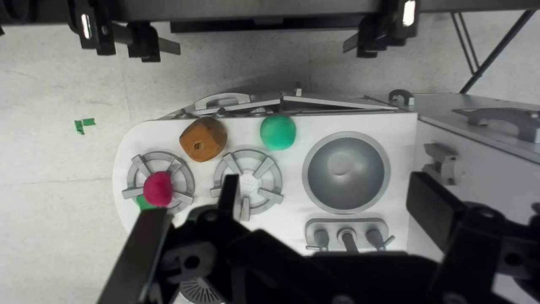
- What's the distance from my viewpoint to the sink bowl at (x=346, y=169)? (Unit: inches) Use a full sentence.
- The range from the camera to the sink bowl at (x=346, y=169) is 23.5 inches.
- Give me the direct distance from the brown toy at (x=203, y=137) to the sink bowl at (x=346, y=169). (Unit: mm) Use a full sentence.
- distance from the brown toy at (x=203, y=137) to the sink bowl at (x=346, y=169) is roughly 275 millimeters
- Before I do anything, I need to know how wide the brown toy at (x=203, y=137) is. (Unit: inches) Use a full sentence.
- The span of the brown toy at (x=203, y=137) from edge to edge is 3.2 inches.
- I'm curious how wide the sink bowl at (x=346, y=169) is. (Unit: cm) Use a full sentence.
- To fit around the sink bowl at (x=346, y=169), the fingers should spread 15.8 centimeters.
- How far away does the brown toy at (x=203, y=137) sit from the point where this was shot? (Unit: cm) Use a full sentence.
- The distance from the camera to the brown toy at (x=203, y=137) is 52.4 centimeters.
